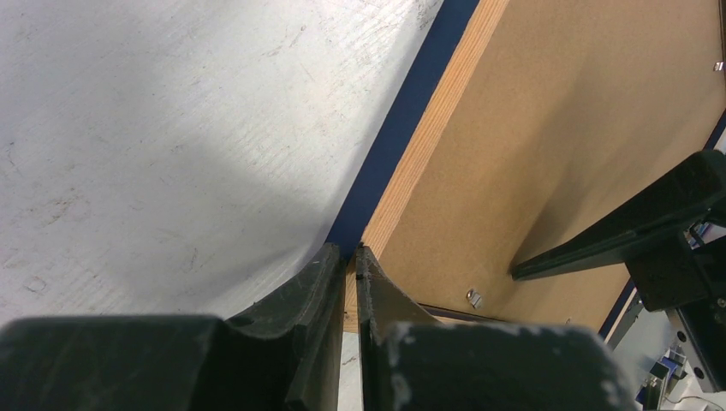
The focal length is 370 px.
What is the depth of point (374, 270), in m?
0.111
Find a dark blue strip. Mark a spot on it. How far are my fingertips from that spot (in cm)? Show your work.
Where the fingertips would meet: at (348, 252), depth ≈ 14.9 cm
Dark blue strip: at (444, 34), depth ≈ 15.6 cm
Forward = object depth - fingertip depth = 15.6 - 14.9 = 0.7 cm
Right of the fingertips ≈ 4.1 cm
Down from the fingertips ≈ -9.1 cm
Straight-line distance = sqrt(forward^2 + right^2 + down^2) = sqrt(0.7^2 + 4.1^2 + (-9.1)^2) = 10.0 cm
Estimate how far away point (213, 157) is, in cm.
12.2
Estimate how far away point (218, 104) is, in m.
0.117
